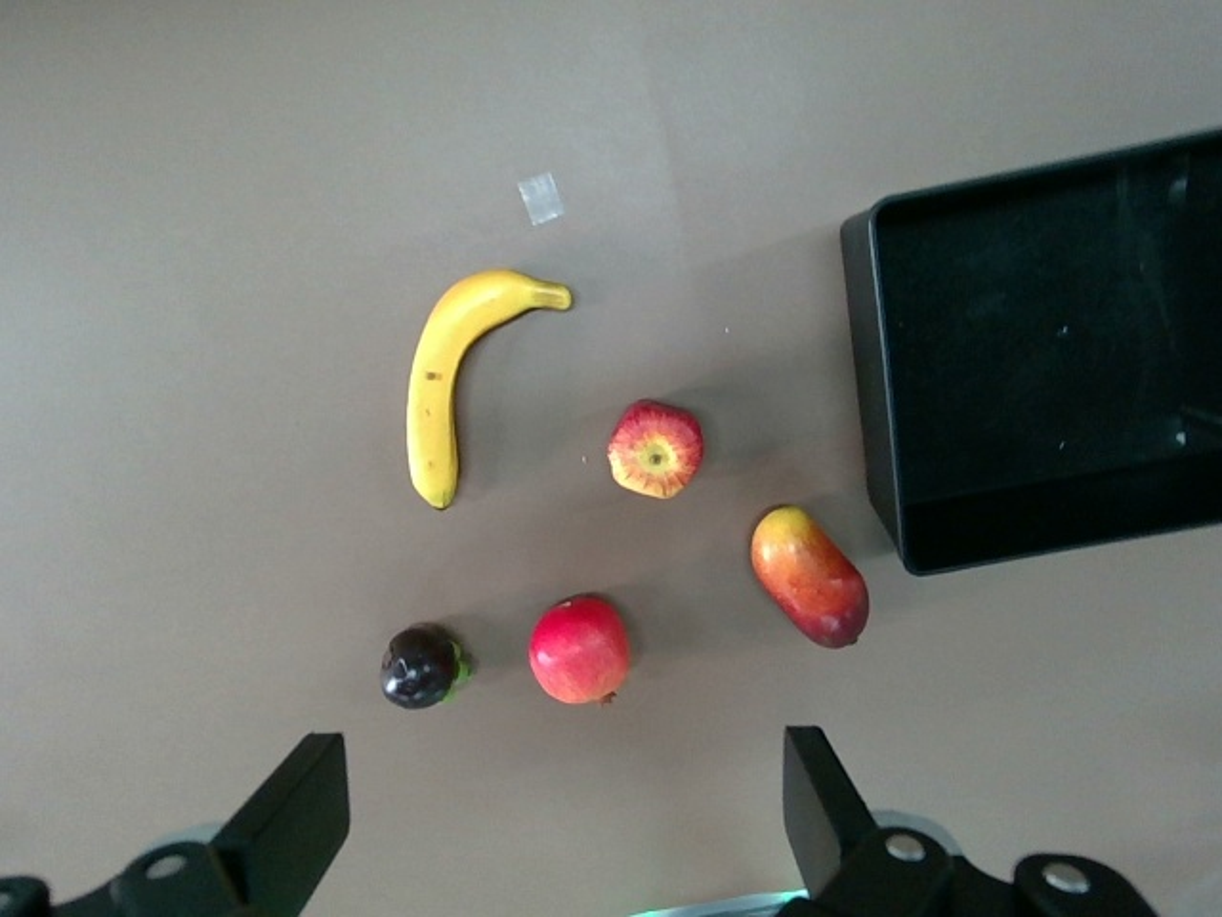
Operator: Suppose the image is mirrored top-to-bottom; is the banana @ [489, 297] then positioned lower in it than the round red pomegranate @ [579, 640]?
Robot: yes
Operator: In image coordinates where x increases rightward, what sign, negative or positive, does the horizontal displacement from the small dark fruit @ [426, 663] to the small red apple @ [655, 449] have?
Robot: positive
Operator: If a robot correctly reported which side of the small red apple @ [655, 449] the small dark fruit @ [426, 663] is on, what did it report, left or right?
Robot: left
